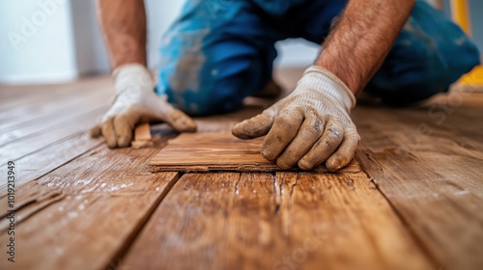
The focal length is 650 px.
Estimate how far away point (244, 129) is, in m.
0.79
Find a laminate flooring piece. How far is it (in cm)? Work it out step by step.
Location: (218, 155)
Edge pixels: (151, 159), (357, 163)
Size in the image = √((357 - 151)² + (163 - 159)²) = 206 px
Actual size ≈ 25.9 cm
Depth = focal length × actual size / size in the image = 650 × 25.9 / 206 = 81.7 cm
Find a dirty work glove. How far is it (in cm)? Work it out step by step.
Location: (307, 124)
Edge pixels: (239, 137), (355, 104)
Size in the image = √((355 - 239)² + (137 - 104)²) = 121 px
Actual size ≈ 14.1 cm
Depth = focal length × actual size / size in the image = 650 × 14.1 / 121 = 75.7 cm
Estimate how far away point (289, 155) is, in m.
0.75
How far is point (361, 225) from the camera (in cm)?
62.0
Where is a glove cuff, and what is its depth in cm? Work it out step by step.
Location: (328, 85)
Edge pixels: (305, 70), (355, 102)
Size in the image = √((355 - 305)² + (102 - 70)²) = 59 px
Actual size ≈ 7.5 cm
Depth = focal length × actual size / size in the image = 650 × 7.5 / 59 = 82.6 cm
